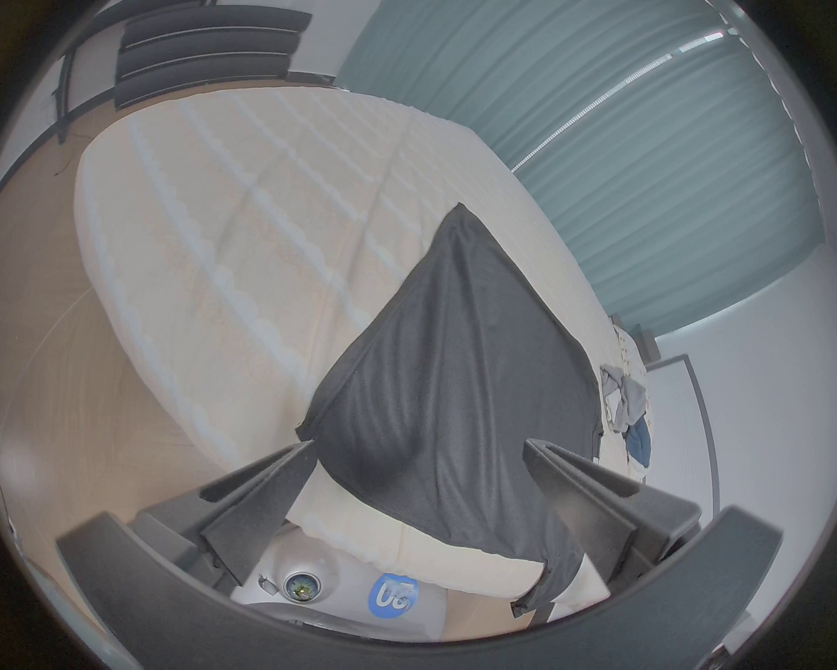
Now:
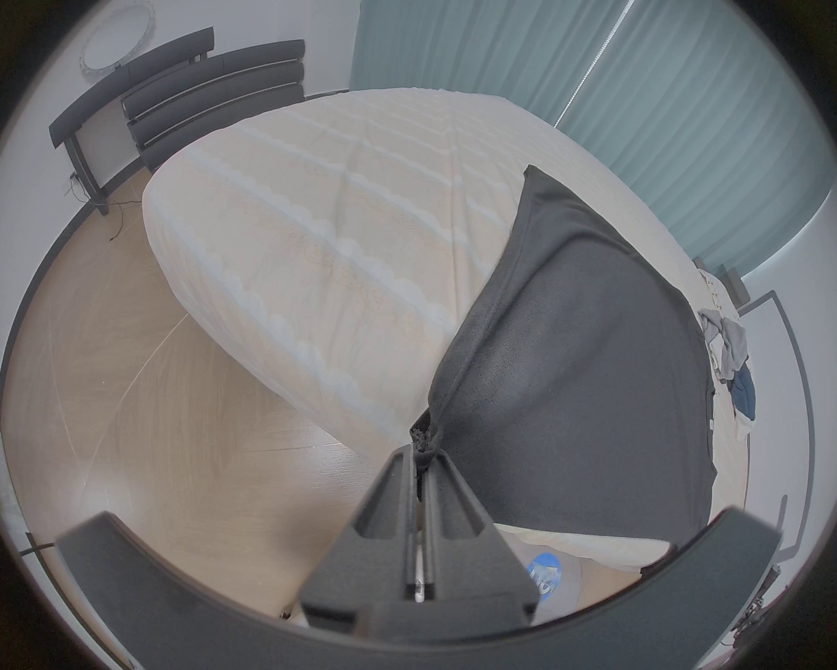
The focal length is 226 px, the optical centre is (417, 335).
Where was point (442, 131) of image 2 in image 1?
[381, 154]
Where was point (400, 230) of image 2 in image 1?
[279, 265]
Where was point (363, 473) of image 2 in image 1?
hidden
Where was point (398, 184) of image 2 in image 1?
[300, 210]
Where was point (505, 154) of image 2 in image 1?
[438, 191]
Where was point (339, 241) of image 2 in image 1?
[216, 269]
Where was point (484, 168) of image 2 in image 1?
[405, 203]
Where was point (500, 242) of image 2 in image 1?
[384, 288]
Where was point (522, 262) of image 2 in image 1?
[396, 314]
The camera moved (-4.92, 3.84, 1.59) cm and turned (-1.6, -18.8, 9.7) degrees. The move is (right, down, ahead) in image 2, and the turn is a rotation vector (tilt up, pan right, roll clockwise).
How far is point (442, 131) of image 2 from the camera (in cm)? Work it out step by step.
Match in image 1: (381, 154)
Lens distortion: too large to triangulate
Estimated depth ≈ 30.0 cm
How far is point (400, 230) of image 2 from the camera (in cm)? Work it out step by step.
Match in image 1: (279, 265)
Lens distortion: too large to triangulate
Estimated depth ≈ 17.7 cm
